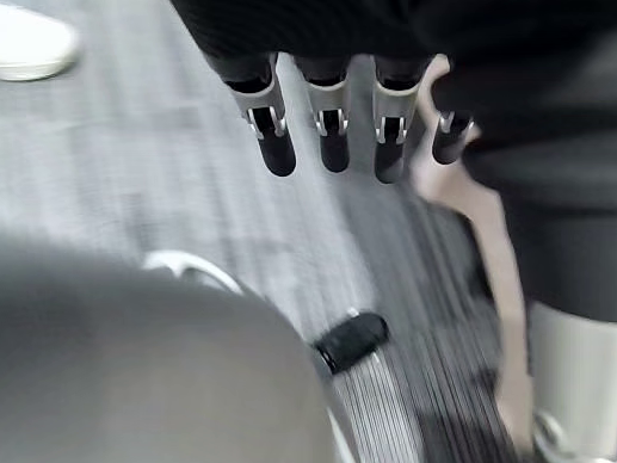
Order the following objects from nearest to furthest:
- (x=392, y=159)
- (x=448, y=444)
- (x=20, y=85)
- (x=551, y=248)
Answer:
(x=551, y=248) < (x=392, y=159) < (x=448, y=444) < (x=20, y=85)

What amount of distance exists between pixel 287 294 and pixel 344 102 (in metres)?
0.463

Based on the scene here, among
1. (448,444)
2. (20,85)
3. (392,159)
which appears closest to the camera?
(392,159)

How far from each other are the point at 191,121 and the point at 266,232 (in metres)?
0.251

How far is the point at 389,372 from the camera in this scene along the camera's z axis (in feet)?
1.818

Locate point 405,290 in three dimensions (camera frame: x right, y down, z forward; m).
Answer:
(0.166, 0.101, 0.602)

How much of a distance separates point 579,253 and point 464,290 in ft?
1.994

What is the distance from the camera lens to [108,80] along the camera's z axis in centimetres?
70.6

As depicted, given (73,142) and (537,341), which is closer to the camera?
(537,341)

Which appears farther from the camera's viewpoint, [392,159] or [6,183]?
[6,183]

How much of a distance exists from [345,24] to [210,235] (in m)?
0.576

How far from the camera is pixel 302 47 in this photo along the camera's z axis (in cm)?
8.0

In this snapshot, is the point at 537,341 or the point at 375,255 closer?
the point at 537,341

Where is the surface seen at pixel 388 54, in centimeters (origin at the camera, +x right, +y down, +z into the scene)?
(1.7, -3.8, 7.8)

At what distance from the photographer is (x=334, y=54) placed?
0.080 metres

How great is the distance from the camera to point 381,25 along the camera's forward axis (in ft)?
0.224

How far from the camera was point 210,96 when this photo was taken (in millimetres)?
706

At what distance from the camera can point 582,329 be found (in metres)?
0.057

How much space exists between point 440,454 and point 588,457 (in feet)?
1.837

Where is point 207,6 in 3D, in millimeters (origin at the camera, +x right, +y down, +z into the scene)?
(-20, -45, 76)

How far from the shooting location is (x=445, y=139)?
0.535ft

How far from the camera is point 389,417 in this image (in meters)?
0.533

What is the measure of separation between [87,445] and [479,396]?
0.580 m
